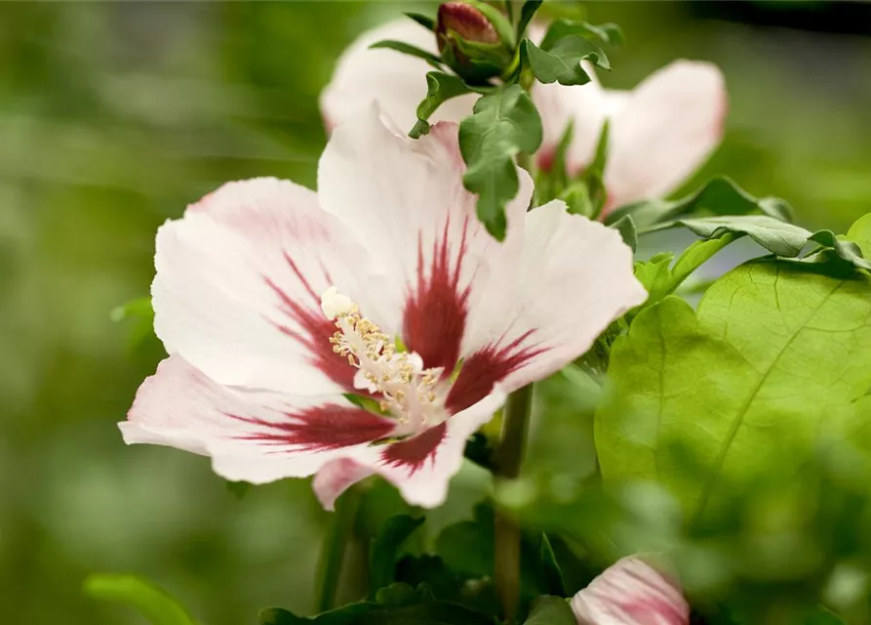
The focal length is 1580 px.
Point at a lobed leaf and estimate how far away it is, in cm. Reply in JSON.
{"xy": [498, 151], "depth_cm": 25.7}
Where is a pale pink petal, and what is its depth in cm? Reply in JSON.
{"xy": [248, 426], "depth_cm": 28.0}
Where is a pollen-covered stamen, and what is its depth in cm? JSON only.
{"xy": [385, 366], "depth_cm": 30.0}
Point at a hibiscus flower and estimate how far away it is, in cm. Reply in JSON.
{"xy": [366, 316], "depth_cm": 30.3}
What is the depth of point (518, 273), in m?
0.271
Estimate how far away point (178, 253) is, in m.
0.290
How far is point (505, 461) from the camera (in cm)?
29.1
